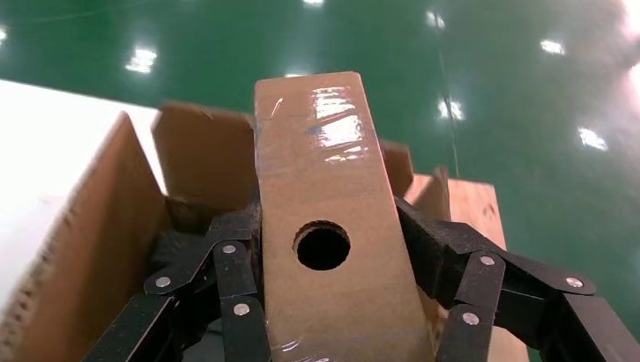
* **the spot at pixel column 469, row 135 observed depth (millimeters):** 601
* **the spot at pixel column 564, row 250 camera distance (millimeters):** 519
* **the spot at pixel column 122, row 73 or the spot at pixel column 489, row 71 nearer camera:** spot at pixel column 122, row 73
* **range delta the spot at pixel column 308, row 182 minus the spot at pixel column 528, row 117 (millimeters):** -486
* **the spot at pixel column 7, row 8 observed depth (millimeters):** 631
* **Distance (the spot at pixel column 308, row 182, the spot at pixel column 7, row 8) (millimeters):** 771
